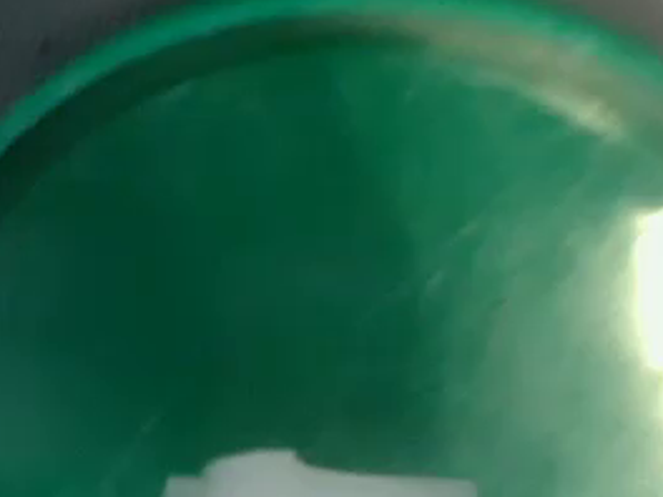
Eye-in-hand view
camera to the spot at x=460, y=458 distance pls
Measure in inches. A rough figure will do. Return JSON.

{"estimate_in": 6}

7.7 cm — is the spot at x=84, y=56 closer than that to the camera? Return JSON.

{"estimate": false}

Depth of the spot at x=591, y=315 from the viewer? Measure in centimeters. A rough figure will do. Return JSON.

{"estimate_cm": 14}

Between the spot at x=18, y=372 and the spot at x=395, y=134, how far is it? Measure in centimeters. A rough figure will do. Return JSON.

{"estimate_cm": 4}

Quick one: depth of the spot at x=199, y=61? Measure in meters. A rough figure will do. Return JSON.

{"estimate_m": 0.13}

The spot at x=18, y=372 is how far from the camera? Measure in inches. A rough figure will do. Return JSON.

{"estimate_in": 6}

